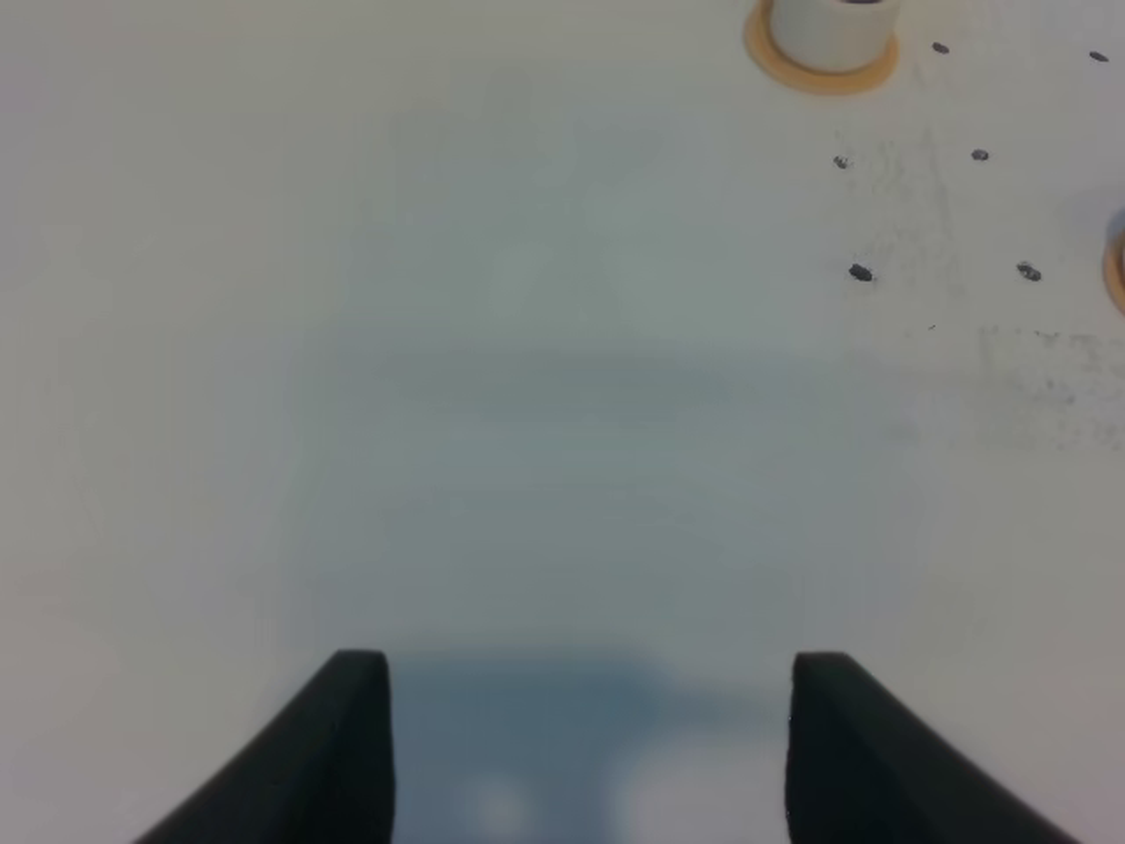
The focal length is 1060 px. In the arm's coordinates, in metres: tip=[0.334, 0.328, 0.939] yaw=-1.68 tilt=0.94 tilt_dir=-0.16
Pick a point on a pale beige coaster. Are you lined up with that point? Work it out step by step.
Pale beige coaster: pixel (763, 51)
Going straight down, the gripper lands: below the image
Error right in the image ≈ 0.098 m
Error up in the image ≈ 0.351 m
Image right, in the arm's axes = (cos(yaw), sin(yaw)) = (cos(-1.68), sin(-1.68)) = (-0.109, -0.994)
Image up, in the arm's axes = (-sin(yaw), cos(yaw)) = (0.994, -0.109)
Move = error right · image right + error up · image up = 0.098 · (-0.109, -0.994) + 0.351 · (0.994, -0.109) = (0.338, -0.136) m
New position = tip + move = (0.334, 0.328) + (0.338, -0.136) = (0.672, 0.192) m
Length of the move = √(0.338² + (-0.136)²) = 0.364 m
Lined up (within 0.02 m)? 0.364 ≥ 0.02, so no
